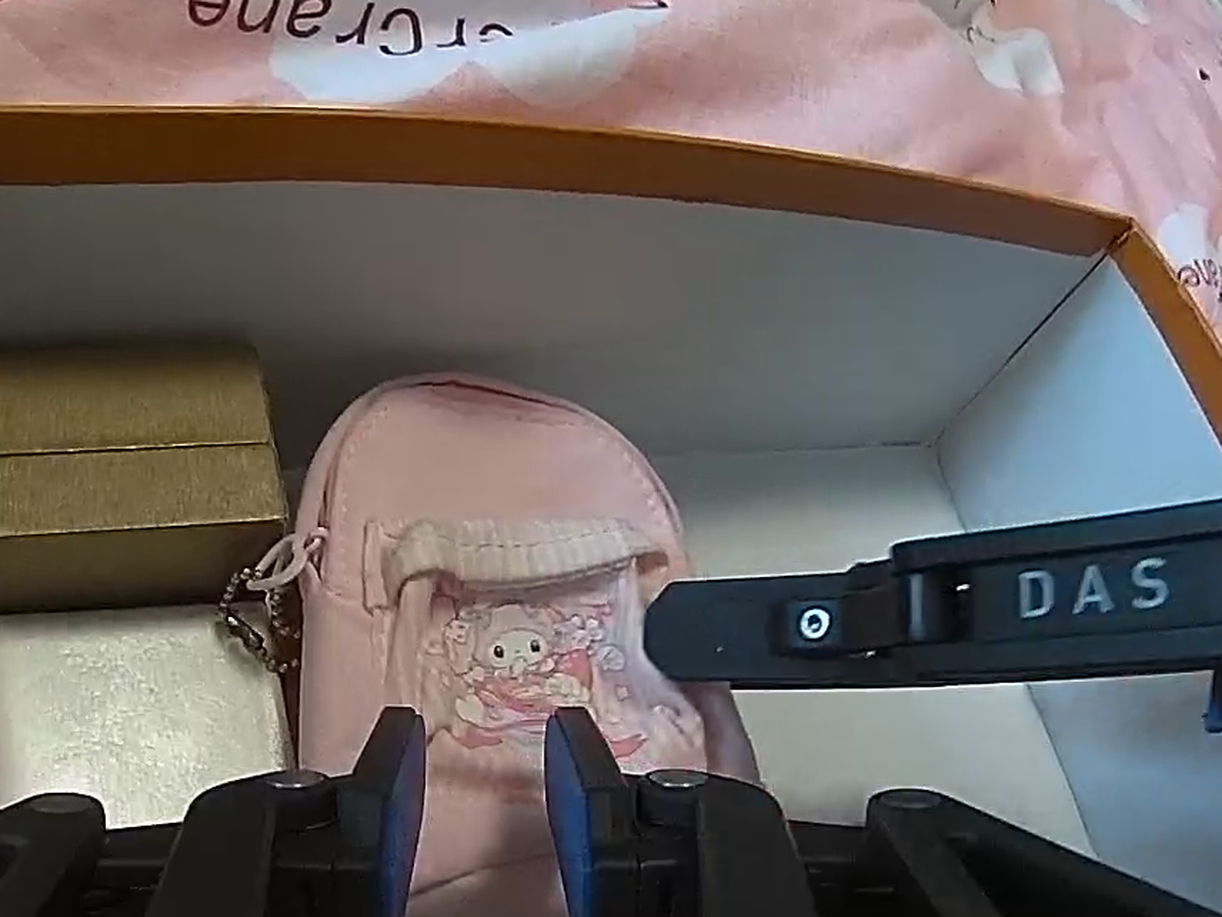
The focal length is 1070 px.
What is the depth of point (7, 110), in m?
0.153
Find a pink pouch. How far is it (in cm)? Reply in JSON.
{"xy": [490, 536], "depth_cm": 19.9}
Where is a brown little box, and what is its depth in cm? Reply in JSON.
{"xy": [124, 472], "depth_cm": 18.7}
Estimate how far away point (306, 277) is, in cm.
20.5
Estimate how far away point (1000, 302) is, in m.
0.275
